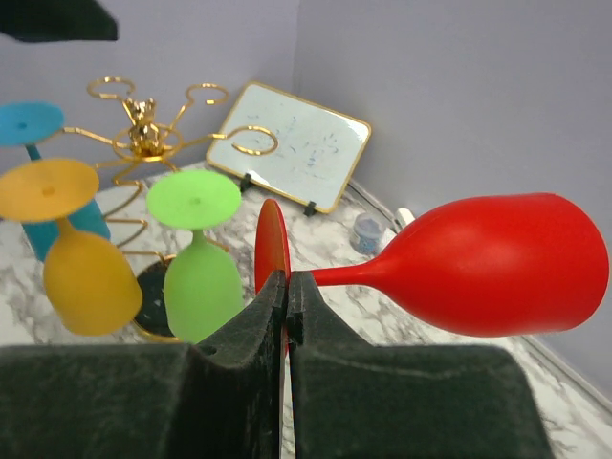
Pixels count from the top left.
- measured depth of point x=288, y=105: 80.5 centimeters
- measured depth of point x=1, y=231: 62.8 centimeters
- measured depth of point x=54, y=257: 33.5 centimeters
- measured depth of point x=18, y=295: 55.3 centimeters
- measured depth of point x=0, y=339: 50.6 centimeters
